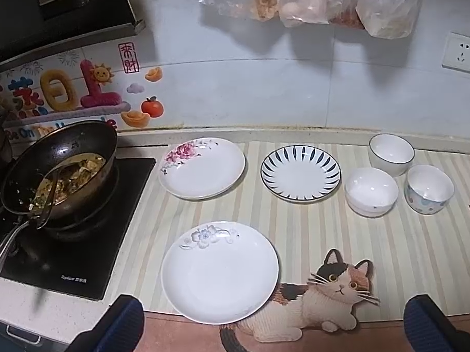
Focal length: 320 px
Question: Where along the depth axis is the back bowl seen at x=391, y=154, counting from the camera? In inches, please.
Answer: About 29.9 inches from the camera.

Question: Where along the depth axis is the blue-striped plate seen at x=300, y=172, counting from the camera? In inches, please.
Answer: About 29.6 inches from the camera.

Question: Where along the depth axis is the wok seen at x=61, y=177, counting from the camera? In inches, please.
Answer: About 25.8 inches from the camera.

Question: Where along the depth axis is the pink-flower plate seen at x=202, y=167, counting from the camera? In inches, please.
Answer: About 30.5 inches from the camera.

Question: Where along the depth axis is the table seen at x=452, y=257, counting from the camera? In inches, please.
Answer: About 23.1 inches from the camera.

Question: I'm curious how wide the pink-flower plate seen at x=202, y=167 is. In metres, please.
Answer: 0.216 metres wide.

